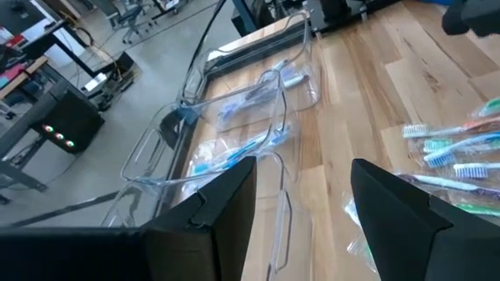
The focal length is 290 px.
Query: how far to the green toothbrush at pixel (496,105) from the fingertips
Result: 32.8 centimeters
